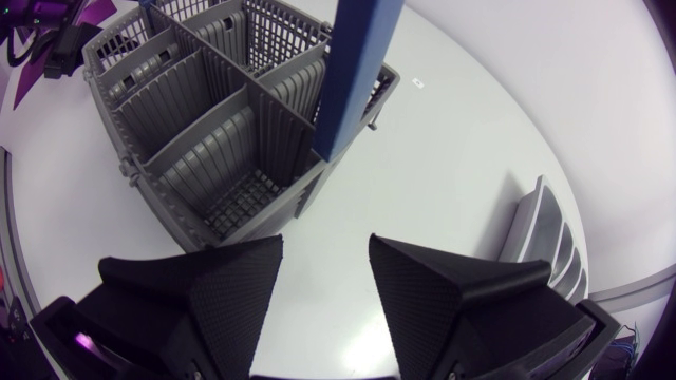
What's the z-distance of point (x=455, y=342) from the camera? 44mm
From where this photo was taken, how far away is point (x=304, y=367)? 161mm
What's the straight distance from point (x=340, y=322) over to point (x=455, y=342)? 167mm
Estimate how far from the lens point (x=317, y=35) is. 166mm
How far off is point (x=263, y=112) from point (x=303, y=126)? 34mm
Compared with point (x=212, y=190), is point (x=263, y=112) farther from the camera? no
